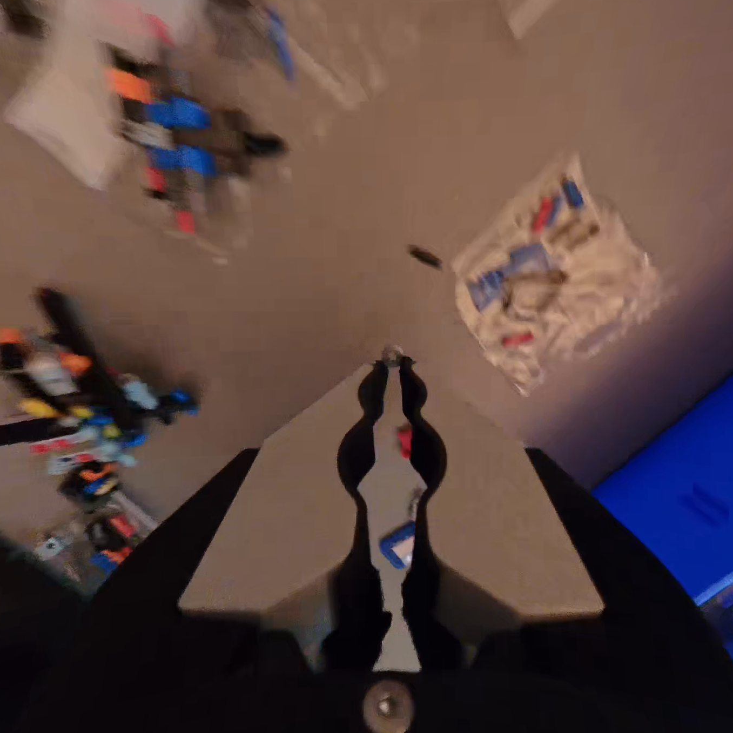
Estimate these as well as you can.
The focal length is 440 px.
Relative to the camera, point (661, 438) sits at a depth of 22.9 cm.
Seen from the camera, of point (195, 66) and point (576, 582) the further one is point (195, 66).
Point (234, 316) lies at roughly 23.8 cm from the camera.
